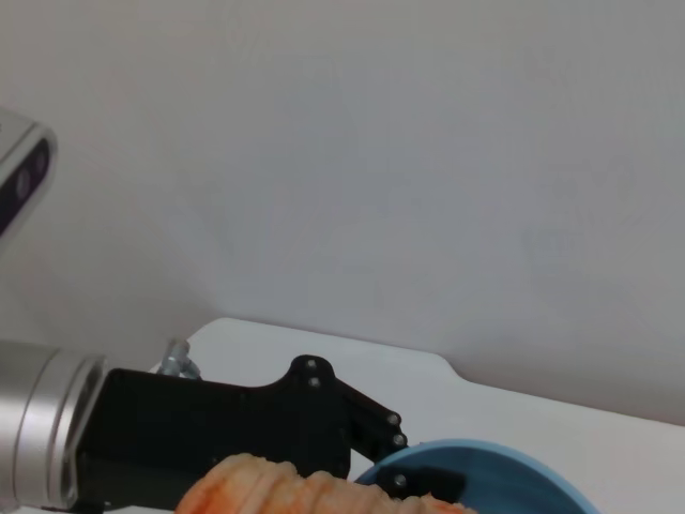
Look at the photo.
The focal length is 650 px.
What's the camera depth reading for the spot at pixel (352, 70)? (in centimetres) Round it.
Relative to the camera, the spot at pixel (352, 70) sits at a depth of 43cm.

What's the camera depth reading for the spot at pixel (623, 448)? (in centimetres) Round it.
Relative to the camera, the spot at pixel (623, 448) sits at a depth of 41cm.

What's the camera depth reading for the spot at pixel (397, 313)? (in centimetres) Round it.
Relative to the camera, the spot at pixel (397, 313) sits at a depth of 57cm.

What's the camera depth reading for the spot at pixel (282, 126)? (in centimetres) Round it.
Relative to the camera, the spot at pixel (282, 126) sits at a depth of 51cm.

